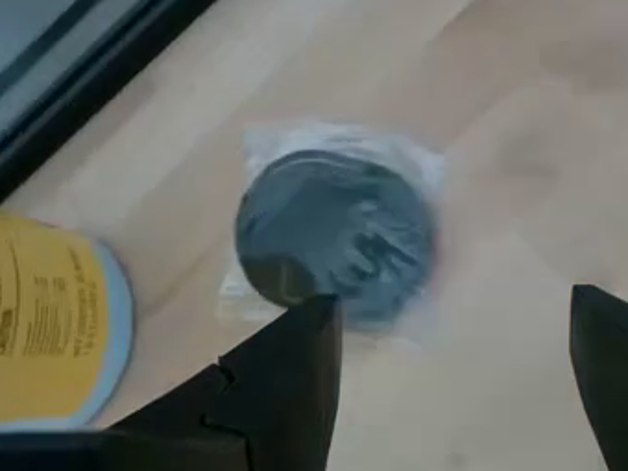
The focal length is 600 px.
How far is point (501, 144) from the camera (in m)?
0.270
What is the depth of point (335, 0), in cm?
31.3
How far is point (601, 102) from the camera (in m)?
0.263
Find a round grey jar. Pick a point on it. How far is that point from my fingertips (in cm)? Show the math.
Where the fingertips would meet: at (452, 306), depth ≈ 11.0 cm
Round grey jar: at (337, 229), depth ≈ 27.0 cm
Forward = object depth - fingertip depth = 27.0 - 11.0 = 16.0 cm
Right of the fingertips ≈ -3.7 cm
Down from the fingertips ≈ -0.6 cm
Total distance = sqrt(forward^2 + right^2 + down^2) = sqrt(16.0^2 + (-3.7)^2 + (-0.6)^2) = 16.4 cm
